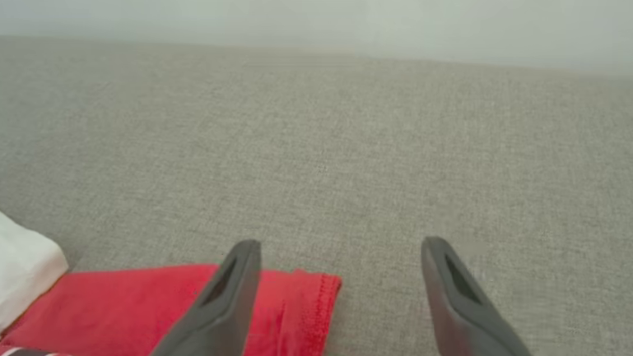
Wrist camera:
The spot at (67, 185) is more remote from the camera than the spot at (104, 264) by 0.042 m.
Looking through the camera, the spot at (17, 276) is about 0.197 m away.
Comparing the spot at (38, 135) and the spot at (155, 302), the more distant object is the spot at (38, 135).
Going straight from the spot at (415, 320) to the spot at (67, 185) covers 0.219 m.
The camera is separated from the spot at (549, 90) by 0.281 m.
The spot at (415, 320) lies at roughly 0.174 m from the camera.
